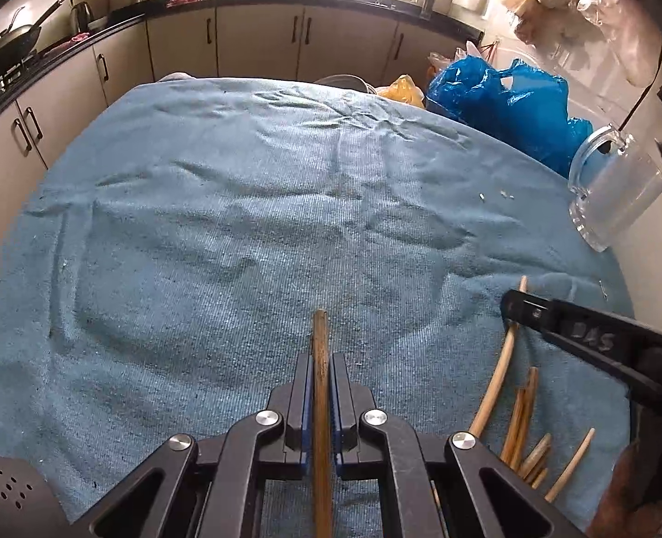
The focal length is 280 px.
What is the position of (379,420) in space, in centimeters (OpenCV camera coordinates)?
(1.5, 4.5, 7.6)

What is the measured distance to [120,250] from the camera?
0.136 meters

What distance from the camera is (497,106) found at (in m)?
0.416

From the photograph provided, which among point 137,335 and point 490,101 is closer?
point 137,335

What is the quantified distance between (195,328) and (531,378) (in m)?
0.195

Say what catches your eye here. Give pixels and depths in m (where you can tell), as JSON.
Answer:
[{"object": "black countertop", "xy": [107, 24]}, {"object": "dark long-handled wok", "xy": [10, 44]}, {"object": "towel-covered desk", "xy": [231, 210], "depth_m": 0.164}]

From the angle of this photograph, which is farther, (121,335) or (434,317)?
(434,317)

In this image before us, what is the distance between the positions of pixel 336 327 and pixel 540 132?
0.540 metres

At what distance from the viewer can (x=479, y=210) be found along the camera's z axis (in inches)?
8.27

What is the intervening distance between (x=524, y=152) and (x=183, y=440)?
0.616 m

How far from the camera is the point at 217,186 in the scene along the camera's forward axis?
6.81 inches

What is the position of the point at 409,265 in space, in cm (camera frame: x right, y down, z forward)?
(4.7, -0.2, 16.5)

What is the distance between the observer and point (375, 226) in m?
0.176

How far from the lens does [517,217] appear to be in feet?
0.721

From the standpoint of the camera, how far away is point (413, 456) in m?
0.060

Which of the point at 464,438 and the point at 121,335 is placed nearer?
the point at 464,438

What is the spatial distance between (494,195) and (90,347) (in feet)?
1.065

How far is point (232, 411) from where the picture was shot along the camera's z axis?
10.8cm
